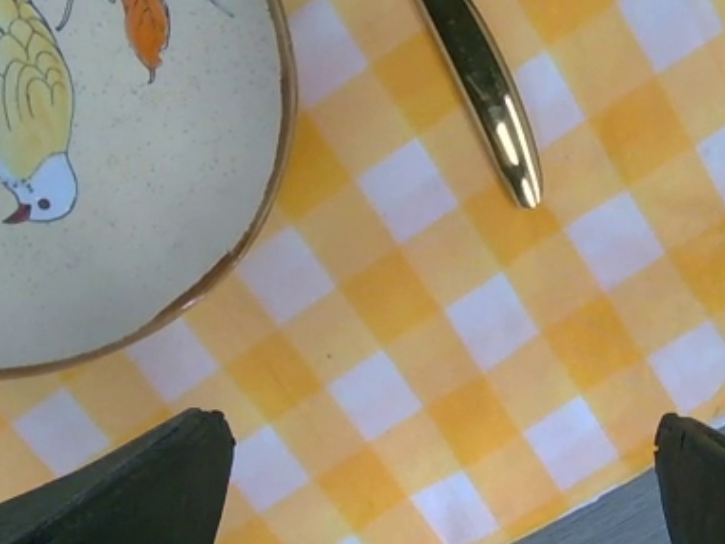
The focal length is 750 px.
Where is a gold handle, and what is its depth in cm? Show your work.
Location: (491, 95)
Edge pixels: (441, 44), (484, 24)
Span in the image = √((484 − 441)² + (44 − 24)²) = 47 px
Actual span ≈ 1.5 cm
Distance = focal length × actual span / span in the image = 750 × 1.5 / 47 = 23.9 cm
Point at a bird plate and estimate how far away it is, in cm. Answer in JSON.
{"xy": [70, 57], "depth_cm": 22.6}
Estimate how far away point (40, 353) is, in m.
0.23
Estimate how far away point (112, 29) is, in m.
0.22
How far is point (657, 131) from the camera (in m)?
0.24
